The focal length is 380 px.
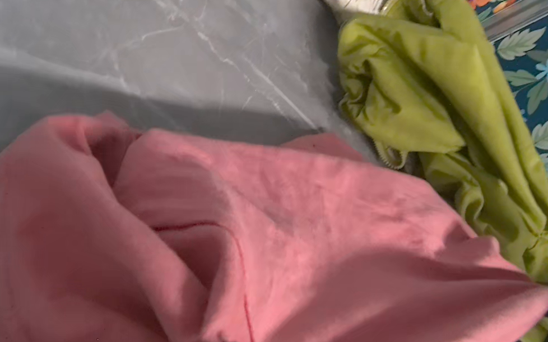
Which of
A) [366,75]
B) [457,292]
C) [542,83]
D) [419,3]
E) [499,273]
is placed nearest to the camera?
[457,292]

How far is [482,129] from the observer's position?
1.324 ft

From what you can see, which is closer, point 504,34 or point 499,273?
point 499,273

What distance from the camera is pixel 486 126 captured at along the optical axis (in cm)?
40.2

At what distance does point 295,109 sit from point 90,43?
19.7 centimetres

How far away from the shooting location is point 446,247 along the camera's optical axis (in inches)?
9.31

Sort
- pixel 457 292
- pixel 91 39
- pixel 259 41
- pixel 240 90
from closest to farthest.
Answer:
1. pixel 457 292
2. pixel 91 39
3. pixel 240 90
4. pixel 259 41

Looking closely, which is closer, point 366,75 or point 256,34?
point 256,34

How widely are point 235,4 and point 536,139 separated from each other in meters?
0.620

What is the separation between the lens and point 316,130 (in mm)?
383

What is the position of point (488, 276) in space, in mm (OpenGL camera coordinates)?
(107, -50, -208)

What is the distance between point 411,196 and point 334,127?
0.539 ft

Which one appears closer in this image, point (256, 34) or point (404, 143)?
point (256, 34)

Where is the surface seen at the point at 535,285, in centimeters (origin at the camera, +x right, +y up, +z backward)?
(12.5, -5.2, -20.2)

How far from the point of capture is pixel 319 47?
43.3 cm

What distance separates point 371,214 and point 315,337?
3.81 inches

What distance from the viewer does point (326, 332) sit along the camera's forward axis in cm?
15.0

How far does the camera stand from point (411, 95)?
0.378 m

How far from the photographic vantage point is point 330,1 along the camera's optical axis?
0.436 meters

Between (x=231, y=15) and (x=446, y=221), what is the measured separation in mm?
239

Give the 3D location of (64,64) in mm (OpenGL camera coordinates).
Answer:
(-132, 63, -218)

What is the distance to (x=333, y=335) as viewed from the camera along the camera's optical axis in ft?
0.496

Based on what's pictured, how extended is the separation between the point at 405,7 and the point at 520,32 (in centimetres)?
40.7
